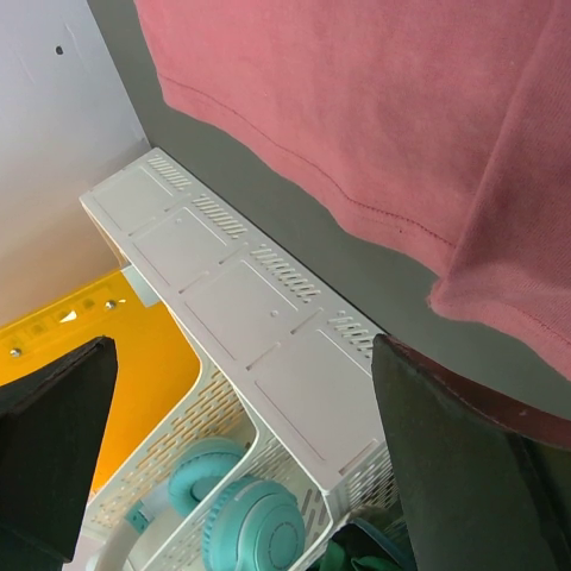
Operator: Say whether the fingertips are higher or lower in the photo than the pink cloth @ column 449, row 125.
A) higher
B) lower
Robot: B
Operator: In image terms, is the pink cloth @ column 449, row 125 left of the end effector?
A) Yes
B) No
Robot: B
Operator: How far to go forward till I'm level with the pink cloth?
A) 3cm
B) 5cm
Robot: B
